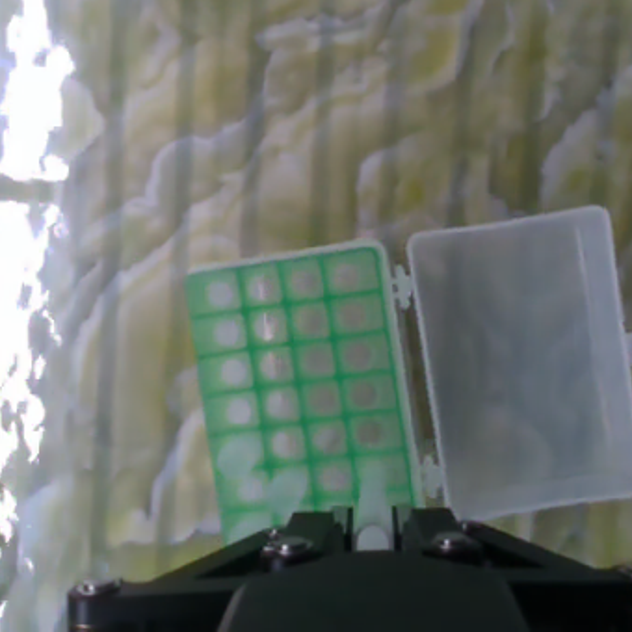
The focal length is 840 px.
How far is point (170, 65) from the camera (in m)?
0.485
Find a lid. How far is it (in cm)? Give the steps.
Position in the image: (515, 277)
Edge pixels: (506, 221), (549, 506)
Apparent size = sqrt((549 - 506)^2 + (506 - 221)^2) = 288 px
True size ≈ 16.6 cm
Distance = focal length * true size / apparent size = 840 * 16.6 / 288 = 48.4 cm
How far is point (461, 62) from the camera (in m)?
0.477
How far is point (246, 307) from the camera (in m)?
0.353
